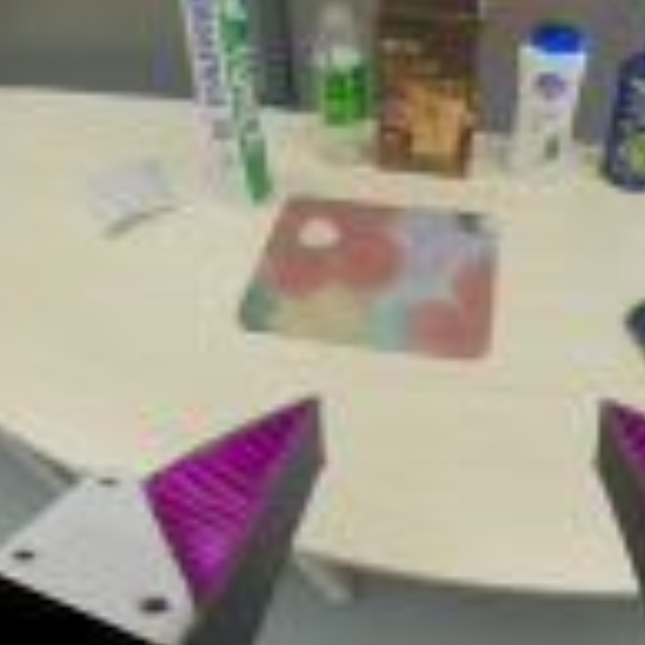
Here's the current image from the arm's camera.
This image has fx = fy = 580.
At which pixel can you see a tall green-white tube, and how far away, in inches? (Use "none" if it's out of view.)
(222, 56), 21.6 inches
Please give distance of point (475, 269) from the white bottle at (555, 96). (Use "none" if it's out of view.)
8.7 inches.
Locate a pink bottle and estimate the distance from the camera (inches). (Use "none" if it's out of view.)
none
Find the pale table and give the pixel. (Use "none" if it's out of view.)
(49, 282)
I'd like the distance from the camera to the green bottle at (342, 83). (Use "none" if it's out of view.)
25.5 inches.
